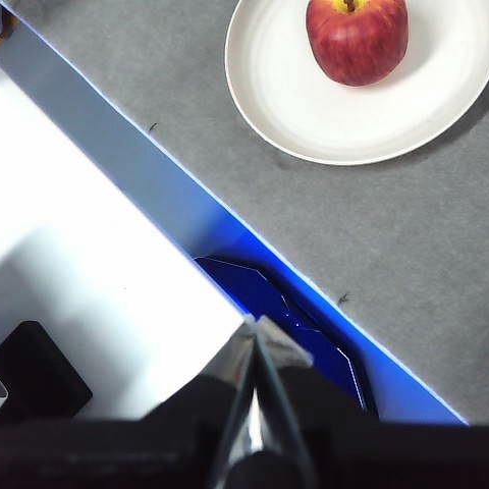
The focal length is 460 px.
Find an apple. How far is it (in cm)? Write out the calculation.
Pixel: (358, 38)
Opposite edges: (310, 43), (406, 43)
Apparent span = 406 − 310 = 96 px
Physical span ≈ 6.6 cm
Distance from the camera = focal length × physical span / apparent span = 460 × 6.6 / 96 = 31.6 cm
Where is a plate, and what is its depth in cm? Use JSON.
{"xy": [310, 101], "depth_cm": 36.9}
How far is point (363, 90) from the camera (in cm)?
35.9
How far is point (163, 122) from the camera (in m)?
0.40
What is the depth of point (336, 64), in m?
0.32
